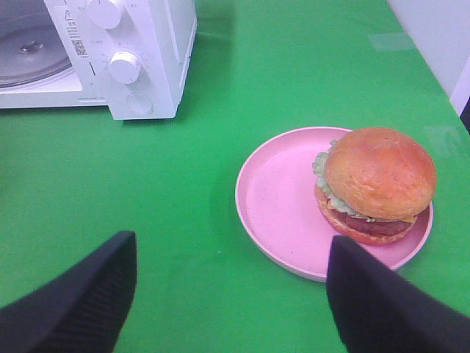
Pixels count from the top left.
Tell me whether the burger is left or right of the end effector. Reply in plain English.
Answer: Aligning the TCP with the burger requires a shift to the right.
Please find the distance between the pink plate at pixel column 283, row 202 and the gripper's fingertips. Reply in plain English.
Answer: The straight-line distance between the gripper tips and the pink plate is 0.316 metres.
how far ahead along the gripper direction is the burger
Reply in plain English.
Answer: Projected onto the approach axis, the distance from the fingertips to the burger comes to 0.202 metres.
